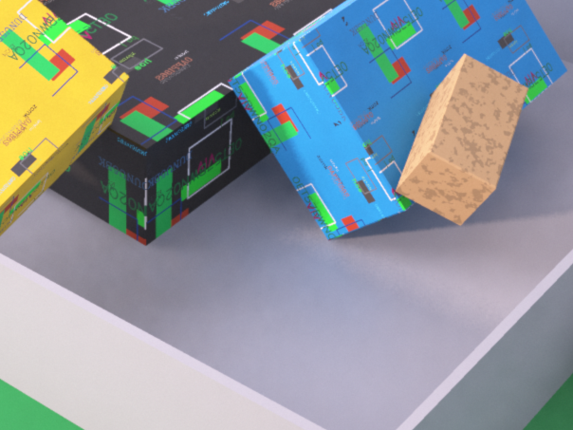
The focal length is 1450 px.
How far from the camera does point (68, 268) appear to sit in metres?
0.723

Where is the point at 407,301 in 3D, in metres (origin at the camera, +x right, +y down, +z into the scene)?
(0.058, 0.041, 0.700)

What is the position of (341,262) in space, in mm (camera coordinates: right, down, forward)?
(27, 24, 724)

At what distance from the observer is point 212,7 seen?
0.794 metres

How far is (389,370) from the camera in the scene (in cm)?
66.2

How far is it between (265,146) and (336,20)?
0.380 feet

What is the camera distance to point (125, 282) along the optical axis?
28.08 inches

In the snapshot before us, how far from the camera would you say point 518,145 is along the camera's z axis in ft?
2.639

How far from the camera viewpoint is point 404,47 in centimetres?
72.0

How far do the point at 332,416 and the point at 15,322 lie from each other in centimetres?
14.5

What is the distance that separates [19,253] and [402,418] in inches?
8.65

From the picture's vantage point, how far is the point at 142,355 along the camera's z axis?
57.7 centimetres

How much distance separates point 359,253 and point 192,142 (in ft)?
0.330

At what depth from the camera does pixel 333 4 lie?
31.65 inches

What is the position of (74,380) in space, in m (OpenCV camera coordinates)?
(-0.091, 0.071, 0.621)

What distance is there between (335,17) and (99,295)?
0.579 ft

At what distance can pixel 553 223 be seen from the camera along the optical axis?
748mm
